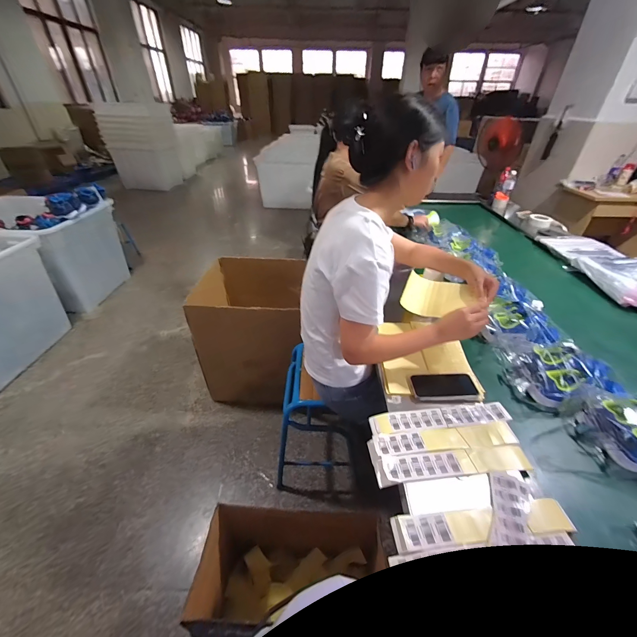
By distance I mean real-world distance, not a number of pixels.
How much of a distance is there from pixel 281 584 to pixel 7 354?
1778 mm

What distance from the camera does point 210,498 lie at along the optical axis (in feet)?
3.80

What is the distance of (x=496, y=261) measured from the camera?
1.25 metres

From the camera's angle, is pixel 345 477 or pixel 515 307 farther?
pixel 345 477

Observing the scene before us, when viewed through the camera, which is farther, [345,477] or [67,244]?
[67,244]

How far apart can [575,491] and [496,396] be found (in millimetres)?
243

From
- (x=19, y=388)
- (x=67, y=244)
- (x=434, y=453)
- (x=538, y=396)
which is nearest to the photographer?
(x=434, y=453)

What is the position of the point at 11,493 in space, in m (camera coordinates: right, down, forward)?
(-1.202, 0.685, 1.161)

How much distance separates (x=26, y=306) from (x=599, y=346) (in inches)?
103.53

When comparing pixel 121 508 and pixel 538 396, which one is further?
pixel 121 508

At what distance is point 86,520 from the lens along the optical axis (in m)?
1.11

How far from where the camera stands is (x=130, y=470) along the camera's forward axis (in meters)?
1.24

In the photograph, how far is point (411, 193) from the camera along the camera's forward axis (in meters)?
0.73

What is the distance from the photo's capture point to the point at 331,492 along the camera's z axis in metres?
1.16

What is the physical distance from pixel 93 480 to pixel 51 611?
39.7 cm

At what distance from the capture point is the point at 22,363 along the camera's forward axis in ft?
5.34

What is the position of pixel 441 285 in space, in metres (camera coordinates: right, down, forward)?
(0.352, -0.094, 0.848)

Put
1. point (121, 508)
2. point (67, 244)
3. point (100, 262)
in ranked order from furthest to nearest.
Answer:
point (100, 262), point (67, 244), point (121, 508)

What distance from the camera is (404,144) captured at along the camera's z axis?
2.169 feet

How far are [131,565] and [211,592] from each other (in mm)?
472

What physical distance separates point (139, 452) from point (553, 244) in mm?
2159

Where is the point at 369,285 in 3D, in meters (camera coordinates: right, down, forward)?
(0.114, -0.074, 0.660)

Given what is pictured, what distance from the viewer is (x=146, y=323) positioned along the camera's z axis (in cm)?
196.8
